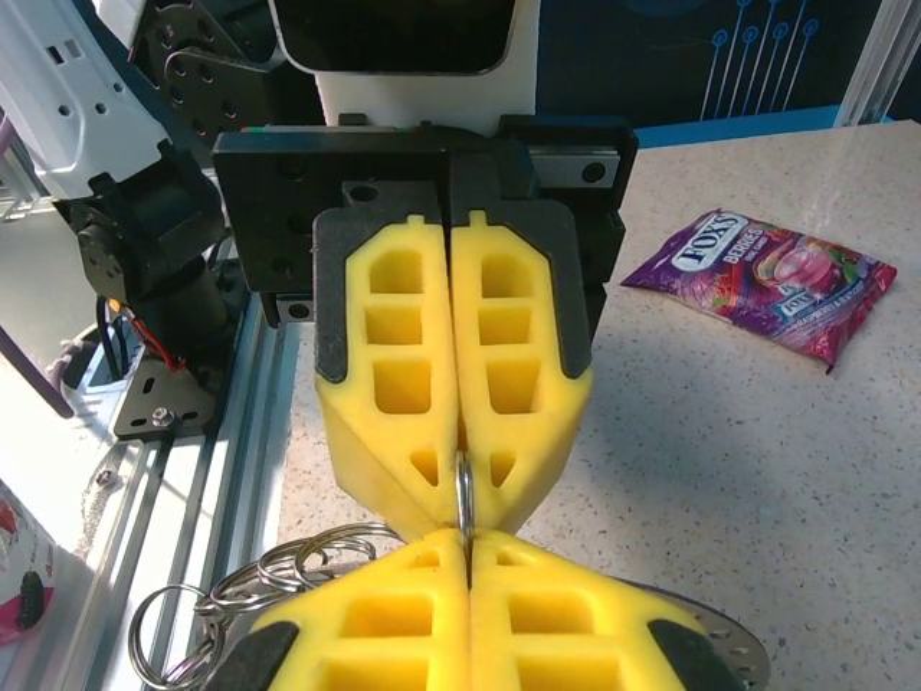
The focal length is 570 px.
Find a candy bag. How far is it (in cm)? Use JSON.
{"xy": [795, 288], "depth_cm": 41.0}
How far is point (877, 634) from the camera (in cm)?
27.0
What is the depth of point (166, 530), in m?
0.332
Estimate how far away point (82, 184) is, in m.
0.316
